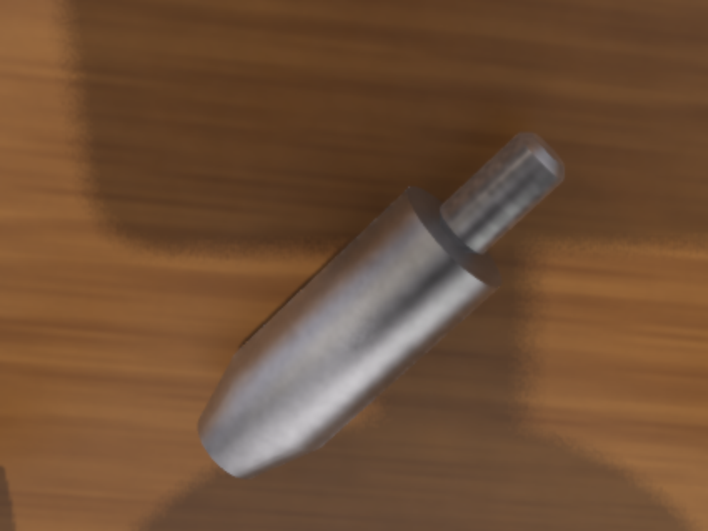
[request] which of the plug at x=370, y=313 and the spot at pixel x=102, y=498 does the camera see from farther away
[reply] the spot at pixel x=102, y=498
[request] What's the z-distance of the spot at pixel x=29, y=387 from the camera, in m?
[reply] 0.110 m
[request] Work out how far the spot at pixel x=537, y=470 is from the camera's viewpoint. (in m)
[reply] 0.116 m
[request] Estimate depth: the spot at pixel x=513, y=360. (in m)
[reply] 0.110 m
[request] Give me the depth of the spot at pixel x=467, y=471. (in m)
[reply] 0.115 m
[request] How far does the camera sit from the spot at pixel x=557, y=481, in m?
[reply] 0.116 m
